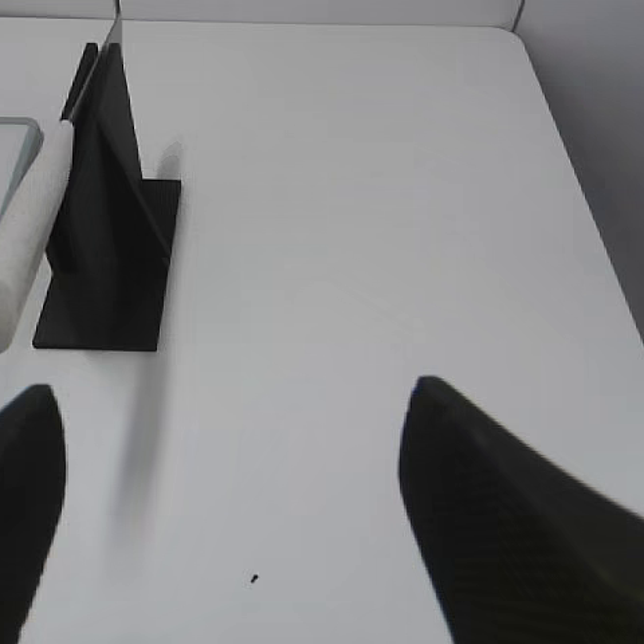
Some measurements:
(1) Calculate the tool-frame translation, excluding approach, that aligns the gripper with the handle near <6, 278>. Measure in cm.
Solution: left: 9 cm; down: 3 cm
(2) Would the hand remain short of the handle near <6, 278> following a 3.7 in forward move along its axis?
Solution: yes
